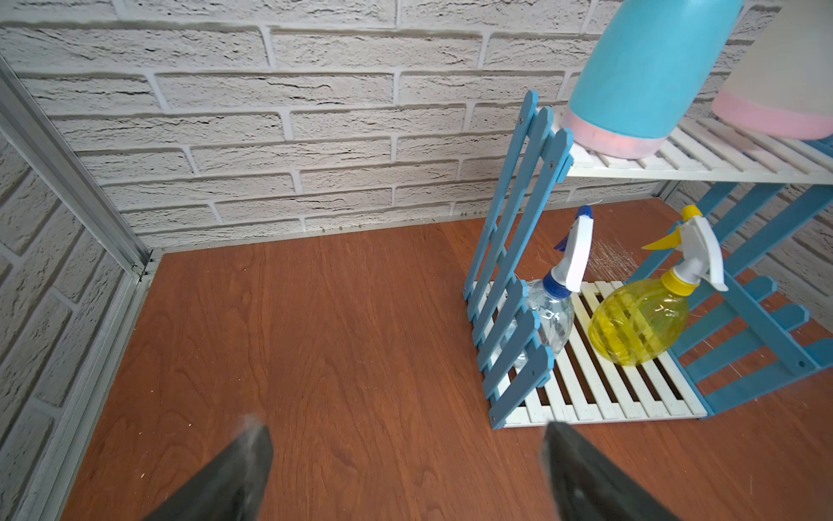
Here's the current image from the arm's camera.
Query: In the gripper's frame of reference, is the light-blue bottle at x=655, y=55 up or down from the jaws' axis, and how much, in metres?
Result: Up: 0.12 m.
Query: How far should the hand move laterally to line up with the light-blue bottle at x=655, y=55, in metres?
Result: Right: 0.17 m.
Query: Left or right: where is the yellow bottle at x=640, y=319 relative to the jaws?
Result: Right.
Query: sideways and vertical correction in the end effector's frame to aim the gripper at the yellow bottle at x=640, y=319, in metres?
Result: Right: 0.30 m; down: 0.14 m.
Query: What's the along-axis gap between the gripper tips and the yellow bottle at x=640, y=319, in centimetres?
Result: 25 cm.
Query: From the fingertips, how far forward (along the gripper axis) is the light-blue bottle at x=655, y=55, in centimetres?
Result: 18 cm.
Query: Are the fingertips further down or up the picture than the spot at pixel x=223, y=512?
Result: Up.
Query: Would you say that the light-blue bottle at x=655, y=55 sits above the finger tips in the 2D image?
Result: Yes.
